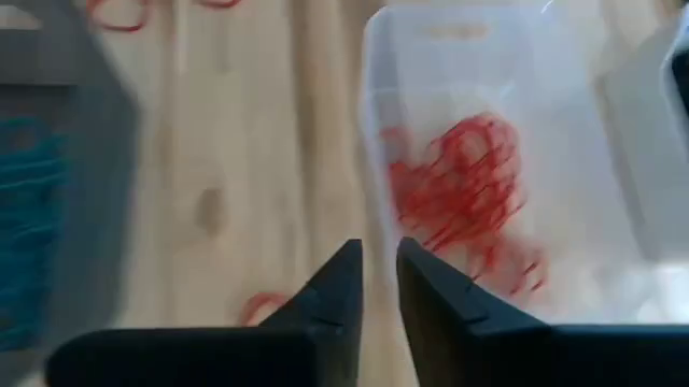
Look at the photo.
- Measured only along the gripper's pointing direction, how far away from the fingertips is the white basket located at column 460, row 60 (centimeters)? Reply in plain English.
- The white basket located at column 460, row 60 lies ahead of the gripper tips, along the gripper axis, by 23.0 cm.
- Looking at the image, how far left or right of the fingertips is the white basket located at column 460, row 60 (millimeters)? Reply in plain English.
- The lateral offset of the white basket located at column 460, row 60 from the gripper fingertips is 84 mm right.
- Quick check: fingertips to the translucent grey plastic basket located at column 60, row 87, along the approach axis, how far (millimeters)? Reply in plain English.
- The approach depth from the fingertips to the translucent grey plastic basket located at column 60, row 87 is about 159 mm.
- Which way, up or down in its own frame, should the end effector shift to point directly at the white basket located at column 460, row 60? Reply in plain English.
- To aim directly at the white basket located at column 460, row 60, the end effector must shift, in its own frame, up.
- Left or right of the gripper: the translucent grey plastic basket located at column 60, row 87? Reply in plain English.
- The translucent grey plastic basket located at column 60, row 87 is positioned to the gripper's left.
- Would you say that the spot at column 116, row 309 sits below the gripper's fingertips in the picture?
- Yes.
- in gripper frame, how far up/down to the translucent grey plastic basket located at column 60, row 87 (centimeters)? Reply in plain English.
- For the arm to point straight at the translucent grey plastic basket located at column 60, row 87, its up/down shift in the end effector's frame is 4.0 cm up.
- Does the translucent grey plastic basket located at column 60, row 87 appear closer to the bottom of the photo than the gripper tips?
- No.
